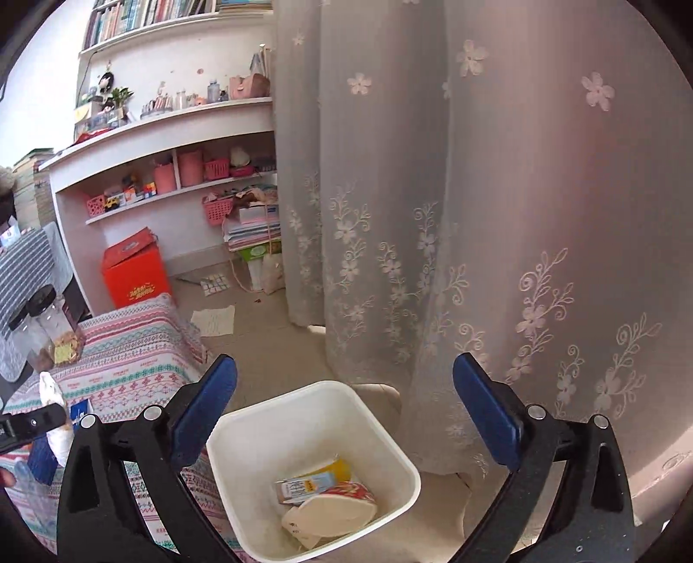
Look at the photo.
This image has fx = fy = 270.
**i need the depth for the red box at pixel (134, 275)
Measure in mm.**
765 mm

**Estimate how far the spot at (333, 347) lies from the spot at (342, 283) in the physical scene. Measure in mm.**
186 mm

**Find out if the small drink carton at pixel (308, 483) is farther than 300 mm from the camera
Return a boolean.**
true

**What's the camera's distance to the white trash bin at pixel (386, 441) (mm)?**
287 mm

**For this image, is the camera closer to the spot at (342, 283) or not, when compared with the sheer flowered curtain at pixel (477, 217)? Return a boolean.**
false

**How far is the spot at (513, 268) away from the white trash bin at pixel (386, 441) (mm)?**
245 mm

